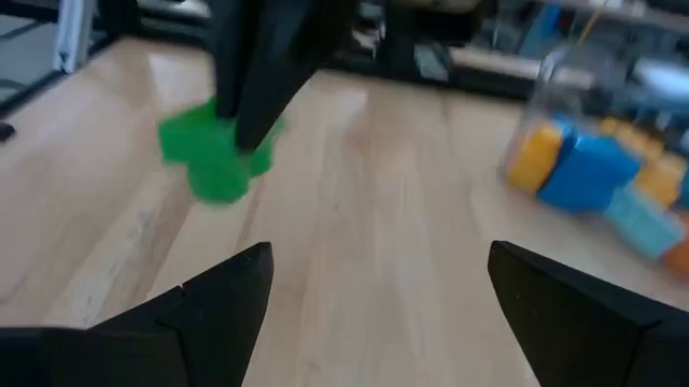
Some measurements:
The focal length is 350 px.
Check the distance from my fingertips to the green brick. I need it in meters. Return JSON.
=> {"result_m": 0.078}
